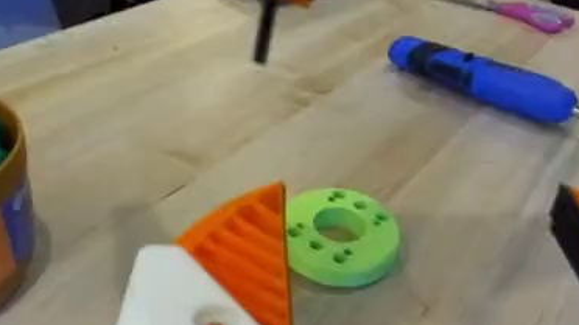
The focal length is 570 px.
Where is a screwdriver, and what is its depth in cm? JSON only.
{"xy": [509, 87], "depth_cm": 57.5}
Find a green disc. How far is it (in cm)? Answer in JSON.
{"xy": [344, 234], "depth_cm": 42.4}
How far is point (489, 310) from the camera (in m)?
0.380
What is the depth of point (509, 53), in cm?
73.5
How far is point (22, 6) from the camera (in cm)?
157.2
